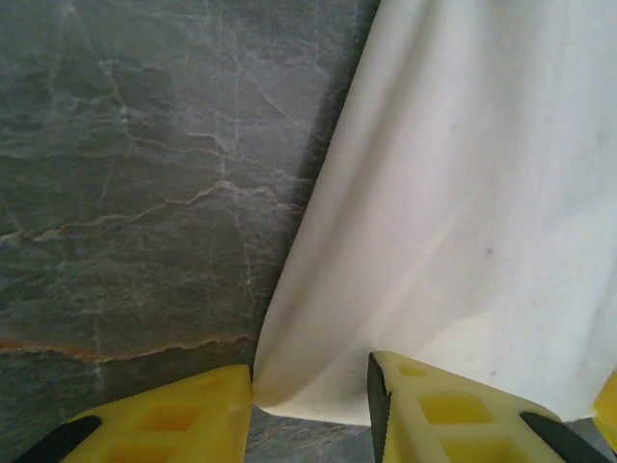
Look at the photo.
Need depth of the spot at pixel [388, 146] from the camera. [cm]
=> It's 9.3 centimetres away.
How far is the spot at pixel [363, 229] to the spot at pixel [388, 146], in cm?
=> The distance is about 2.1 centimetres.
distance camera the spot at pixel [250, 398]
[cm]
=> It's roughly 9.1 centimetres from the lens.
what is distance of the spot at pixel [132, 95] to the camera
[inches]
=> I'd estimate 2.7 inches.
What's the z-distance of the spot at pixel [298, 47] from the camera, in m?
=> Close to 0.080 metres.
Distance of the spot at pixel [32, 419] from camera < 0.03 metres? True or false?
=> False
